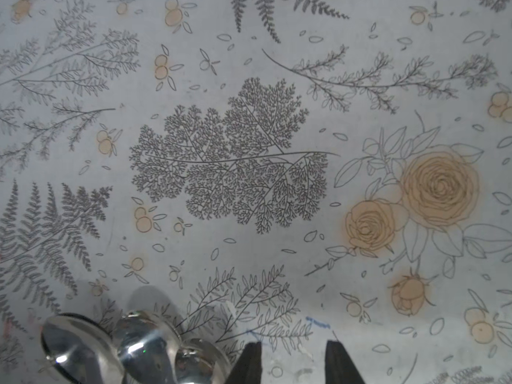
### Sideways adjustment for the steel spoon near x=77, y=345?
I'd say 0.126 m to the left.

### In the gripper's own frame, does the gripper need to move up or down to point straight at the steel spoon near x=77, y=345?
It's down in the gripper's frame.

